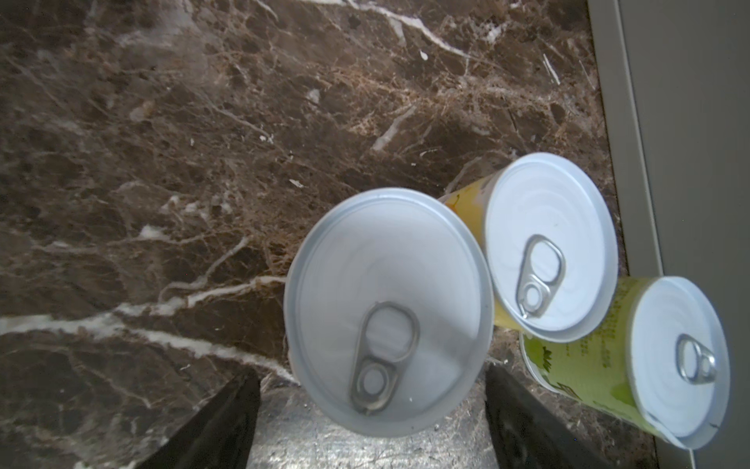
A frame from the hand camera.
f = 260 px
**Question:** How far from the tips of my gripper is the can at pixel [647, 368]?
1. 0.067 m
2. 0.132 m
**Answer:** 2

